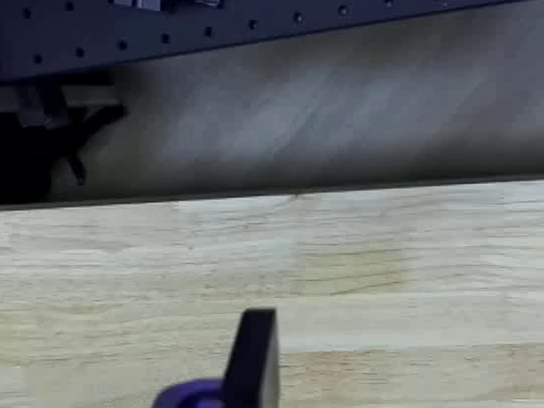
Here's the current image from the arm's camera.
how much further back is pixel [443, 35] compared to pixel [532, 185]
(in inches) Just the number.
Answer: 25
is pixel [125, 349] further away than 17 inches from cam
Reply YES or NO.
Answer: YES
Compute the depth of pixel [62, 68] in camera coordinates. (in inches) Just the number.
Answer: 21
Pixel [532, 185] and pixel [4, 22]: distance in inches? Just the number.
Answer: 16
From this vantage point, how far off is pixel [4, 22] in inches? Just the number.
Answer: 21
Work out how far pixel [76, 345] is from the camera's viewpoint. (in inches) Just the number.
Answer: 26
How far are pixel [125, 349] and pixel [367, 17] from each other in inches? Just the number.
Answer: 14
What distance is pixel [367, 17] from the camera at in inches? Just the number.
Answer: 19
